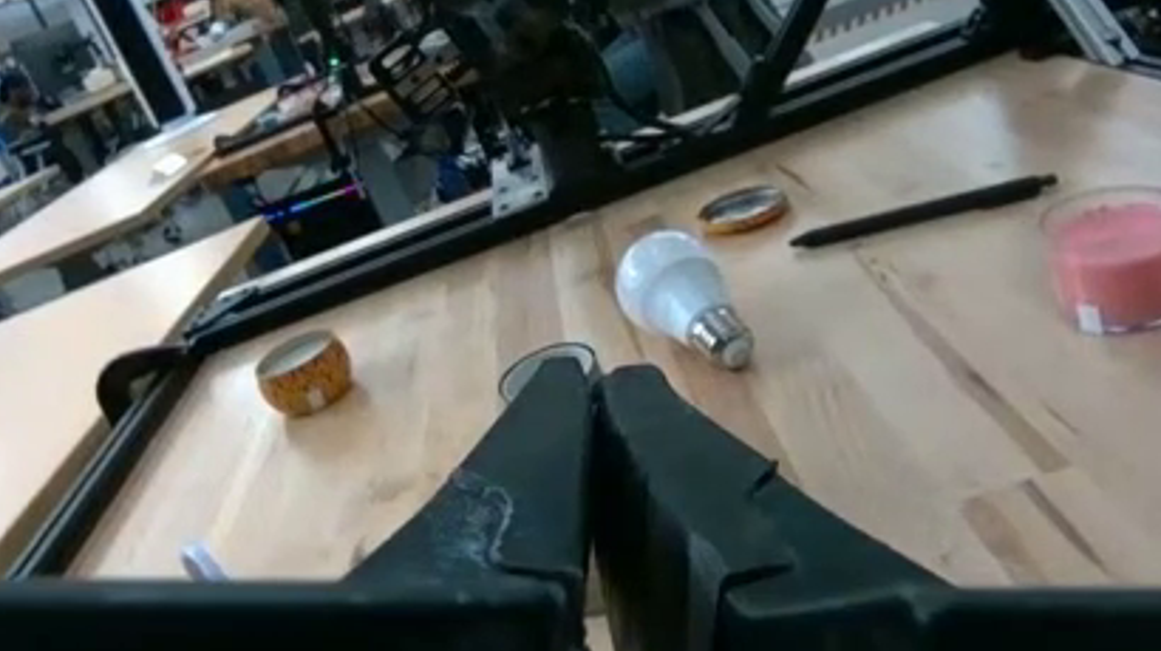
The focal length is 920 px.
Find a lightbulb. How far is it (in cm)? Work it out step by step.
Position in the image: (669, 281)
Endpoints: (673, 336), (710, 259)
Apparent size = √((710 - 673)² + (336 - 259)²) = 85 px
Real size ≈ 4.5 cm
Distance from the camera = focal length · real size / apparent size = 920 · 4.5 / 85 = 48.7 cm
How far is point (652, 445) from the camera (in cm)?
8.0
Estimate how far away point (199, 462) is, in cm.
60.1
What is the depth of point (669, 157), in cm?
74.7
